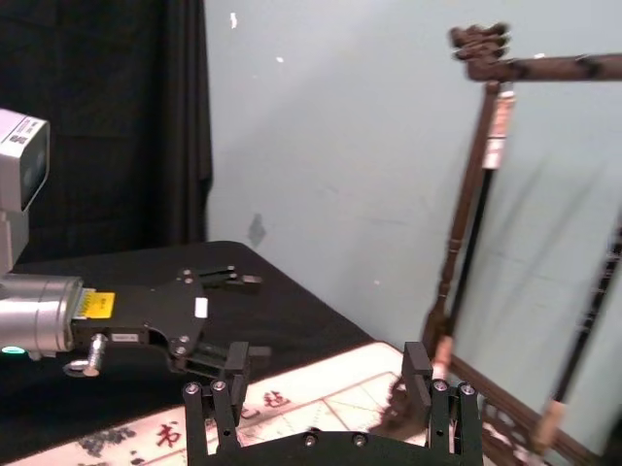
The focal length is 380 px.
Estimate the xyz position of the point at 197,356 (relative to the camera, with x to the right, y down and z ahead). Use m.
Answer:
(-0.083, 0.093, 0.287)

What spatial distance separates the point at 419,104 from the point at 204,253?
48.4 centimetres

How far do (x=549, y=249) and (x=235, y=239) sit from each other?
656mm

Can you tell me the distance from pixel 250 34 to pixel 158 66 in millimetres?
279

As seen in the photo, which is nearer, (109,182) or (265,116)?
(265,116)

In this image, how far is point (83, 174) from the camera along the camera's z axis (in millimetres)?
861

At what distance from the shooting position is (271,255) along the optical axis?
2.484 feet

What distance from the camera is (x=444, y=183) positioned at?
1.427 feet

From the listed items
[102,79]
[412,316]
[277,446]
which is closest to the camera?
[277,446]

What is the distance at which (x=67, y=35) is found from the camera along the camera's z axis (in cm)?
76.6

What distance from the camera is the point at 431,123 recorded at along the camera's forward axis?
0.441 m

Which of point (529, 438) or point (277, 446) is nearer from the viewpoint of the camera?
point (277, 446)

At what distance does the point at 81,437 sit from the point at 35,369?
0.121 m

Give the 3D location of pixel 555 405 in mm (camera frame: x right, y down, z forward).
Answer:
(157, 110, 241)

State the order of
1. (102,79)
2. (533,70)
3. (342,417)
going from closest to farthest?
1. (533,70)
2. (342,417)
3. (102,79)

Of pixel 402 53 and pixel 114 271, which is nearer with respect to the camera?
pixel 402 53

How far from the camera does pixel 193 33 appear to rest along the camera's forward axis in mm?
859

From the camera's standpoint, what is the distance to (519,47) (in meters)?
0.359

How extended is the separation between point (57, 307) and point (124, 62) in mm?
755

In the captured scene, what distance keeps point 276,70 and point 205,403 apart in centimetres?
64.6

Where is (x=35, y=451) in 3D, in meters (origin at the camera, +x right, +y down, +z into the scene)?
(-0.229, 0.184, 0.319)

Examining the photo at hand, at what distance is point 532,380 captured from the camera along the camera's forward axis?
37.8 cm

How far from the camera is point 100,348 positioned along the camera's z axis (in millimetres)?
278
